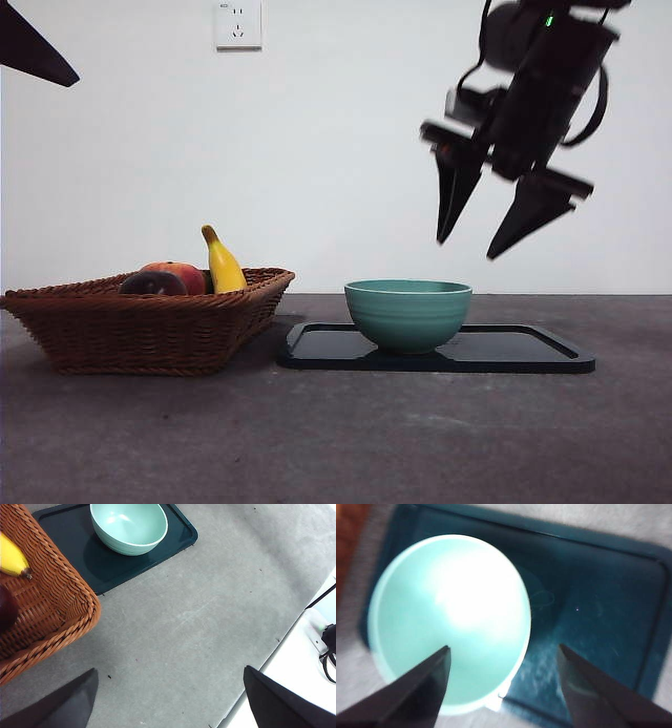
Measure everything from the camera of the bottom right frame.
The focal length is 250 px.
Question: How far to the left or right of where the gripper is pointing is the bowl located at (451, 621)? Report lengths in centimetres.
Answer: 4.8 cm left to line up with the bowl located at (451, 621).

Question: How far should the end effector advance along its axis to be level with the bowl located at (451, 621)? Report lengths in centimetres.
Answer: Roughly 10.3 cm.

